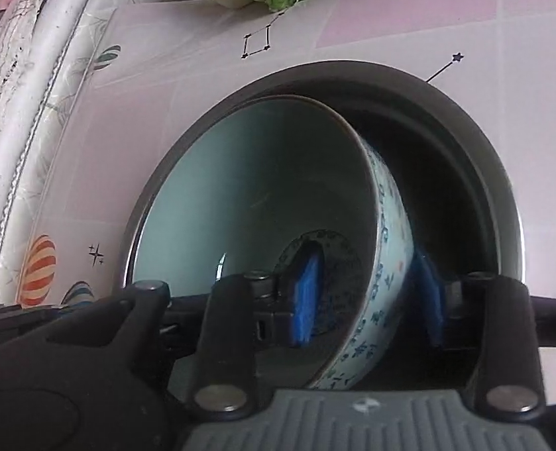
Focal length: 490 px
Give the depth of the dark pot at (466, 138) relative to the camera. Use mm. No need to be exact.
146 millimeters
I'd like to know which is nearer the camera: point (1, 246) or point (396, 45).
Point (396, 45)
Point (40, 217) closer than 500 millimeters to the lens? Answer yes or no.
Yes
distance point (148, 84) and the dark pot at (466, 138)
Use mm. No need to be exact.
260 millimeters
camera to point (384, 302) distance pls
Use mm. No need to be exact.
124 millimeters
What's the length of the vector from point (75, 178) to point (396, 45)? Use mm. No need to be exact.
259 millimeters
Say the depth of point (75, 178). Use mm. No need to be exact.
358 millimeters
